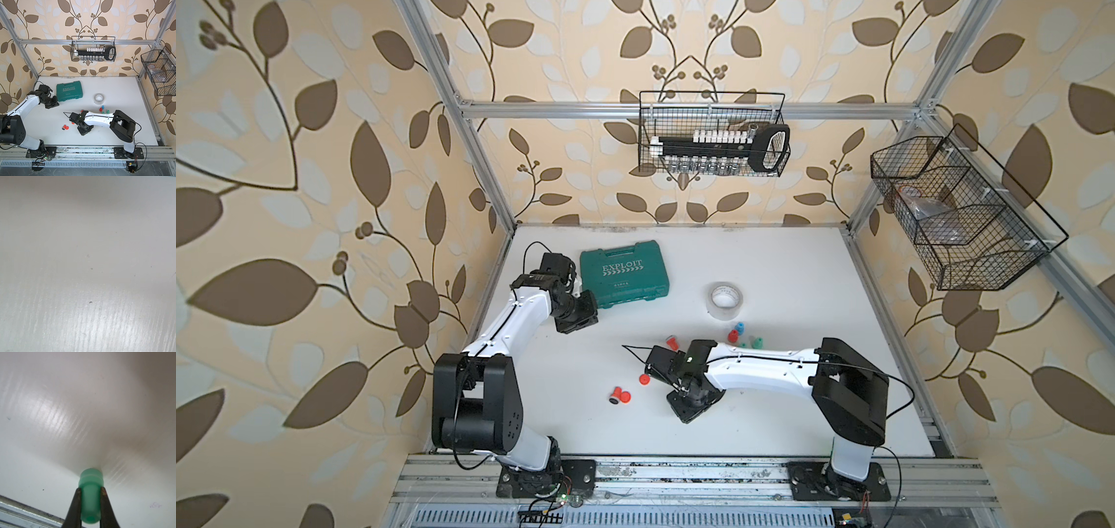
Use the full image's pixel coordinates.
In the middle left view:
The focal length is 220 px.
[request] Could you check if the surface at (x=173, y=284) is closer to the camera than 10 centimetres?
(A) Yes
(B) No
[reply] (B)
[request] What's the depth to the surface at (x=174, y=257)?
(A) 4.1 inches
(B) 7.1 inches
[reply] (B)
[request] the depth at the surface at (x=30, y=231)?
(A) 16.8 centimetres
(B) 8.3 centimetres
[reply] (A)
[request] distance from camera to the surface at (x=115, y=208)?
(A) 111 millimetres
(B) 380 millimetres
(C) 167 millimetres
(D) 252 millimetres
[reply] (C)
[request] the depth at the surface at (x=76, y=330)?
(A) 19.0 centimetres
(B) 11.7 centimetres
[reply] (A)
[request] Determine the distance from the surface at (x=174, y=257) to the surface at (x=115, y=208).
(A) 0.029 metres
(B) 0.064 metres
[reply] (B)
